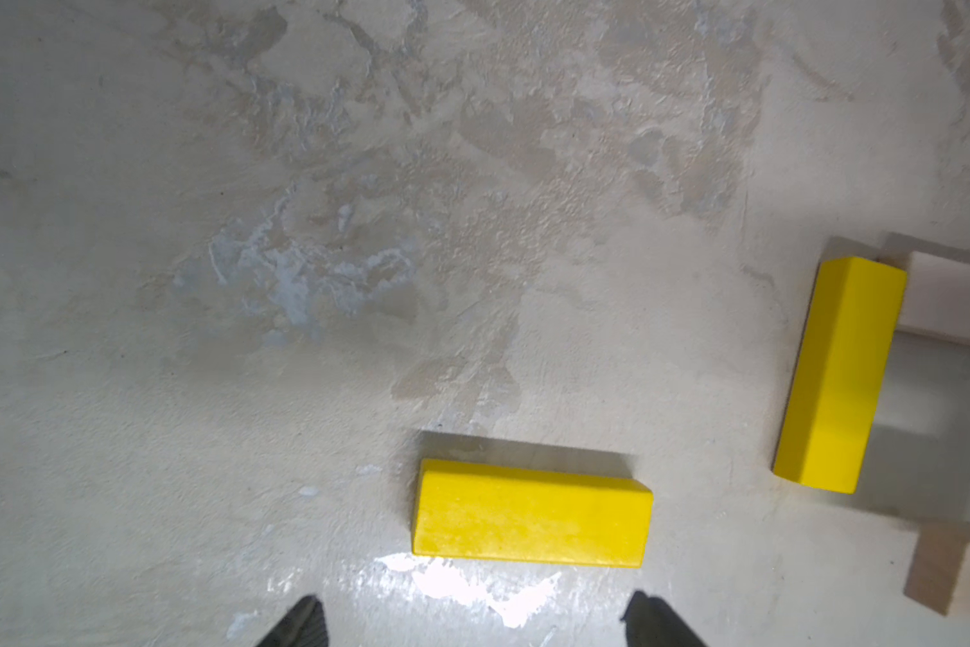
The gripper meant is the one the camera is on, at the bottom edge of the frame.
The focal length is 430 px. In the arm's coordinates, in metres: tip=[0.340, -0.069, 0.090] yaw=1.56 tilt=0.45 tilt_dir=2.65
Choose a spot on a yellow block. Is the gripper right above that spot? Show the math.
Yellow block: pixel (530, 514)
Going straight down, the gripper lands at: (454, 513)
Offset right in the image ≈ 0.028 m
Offset up in the image ≈ -0.003 m
Image right, in the arm's axes = (cos(yaw), sin(yaw)) = (cos(1.56), sin(1.56)) = (0.011, 1.000)
Image up, in the arm's axes = (-sin(yaw), cos(yaw)) = (-1.000, 0.011)
Move = offset right * image right + offset up * image up = 0.028 * (0.011, 1.000) + (-0.003) * (-1.000, 0.011) = (0.003, 0.028) m
Goal = tip + move = (0.340, -0.069) + (0.003, 0.028) = (0.343, -0.041) m
Distance to move = sqrt(0.003^2 + 0.028^2) = 0.028 m
Lined up (within 0.02 m)? 0.028 >= 0.02, so no
